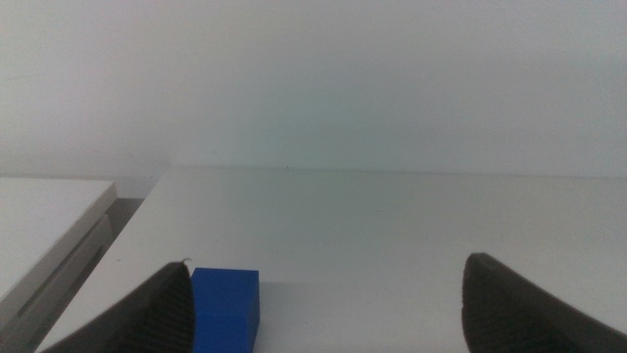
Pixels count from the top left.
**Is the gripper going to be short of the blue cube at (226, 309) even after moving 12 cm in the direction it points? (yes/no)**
yes

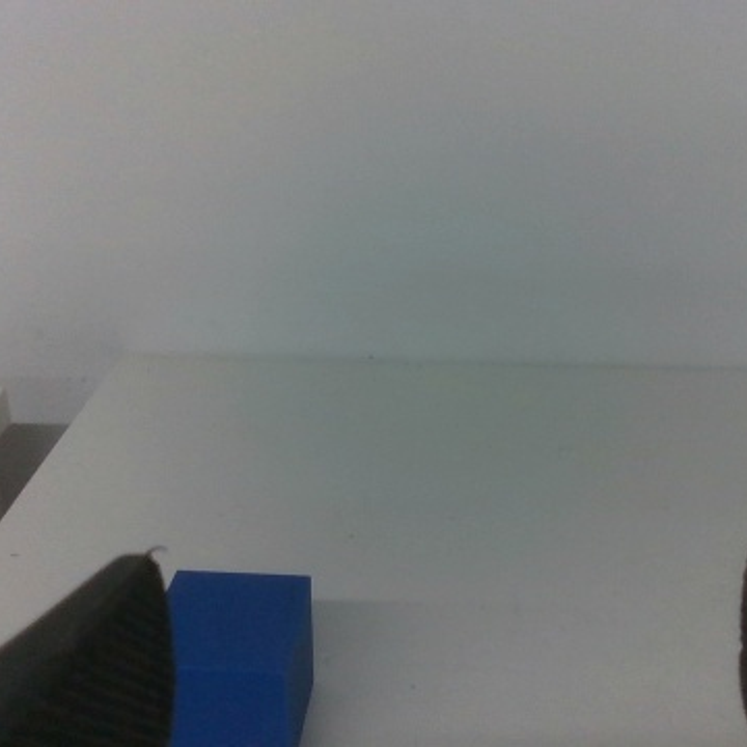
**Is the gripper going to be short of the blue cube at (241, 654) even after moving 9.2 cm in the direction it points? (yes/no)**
yes

